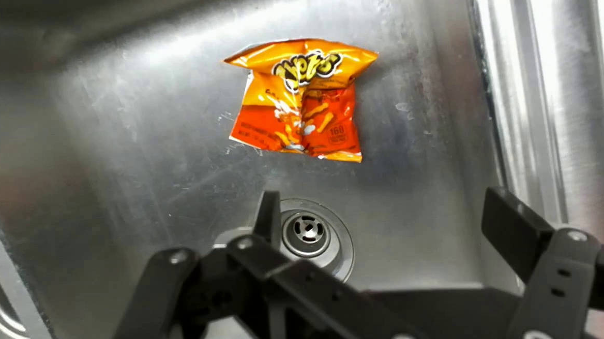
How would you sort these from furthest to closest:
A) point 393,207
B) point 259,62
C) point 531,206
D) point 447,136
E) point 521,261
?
point 393,207, point 447,136, point 259,62, point 531,206, point 521,261

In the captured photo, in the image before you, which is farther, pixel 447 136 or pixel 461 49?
pixel 447 136

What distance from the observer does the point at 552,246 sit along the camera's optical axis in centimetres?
10.5

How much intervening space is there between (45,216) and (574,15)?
40.3 centimetres

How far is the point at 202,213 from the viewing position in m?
0.404

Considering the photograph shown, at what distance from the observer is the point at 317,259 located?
42.3cm

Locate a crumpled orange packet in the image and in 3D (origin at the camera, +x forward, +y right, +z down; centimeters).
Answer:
[303, 103], at (31.0, 0.1, -5.4)

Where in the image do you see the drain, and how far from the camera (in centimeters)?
(308, 228), 40.4 centimeters

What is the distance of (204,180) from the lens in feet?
1.284

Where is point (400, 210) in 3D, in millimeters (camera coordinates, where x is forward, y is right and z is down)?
(360, 94, 39)

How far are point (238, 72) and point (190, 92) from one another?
0.053 meters

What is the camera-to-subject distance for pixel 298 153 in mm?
364

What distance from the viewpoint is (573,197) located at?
20.2 centimetres

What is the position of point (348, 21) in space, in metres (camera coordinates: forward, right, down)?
(0.315, 0.039, -0.125)

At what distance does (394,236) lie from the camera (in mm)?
371

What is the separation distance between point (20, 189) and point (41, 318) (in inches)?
4.20

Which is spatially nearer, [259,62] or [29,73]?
[259,62]

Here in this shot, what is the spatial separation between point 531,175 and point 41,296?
0.371 meters

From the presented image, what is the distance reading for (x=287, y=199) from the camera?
385 mm
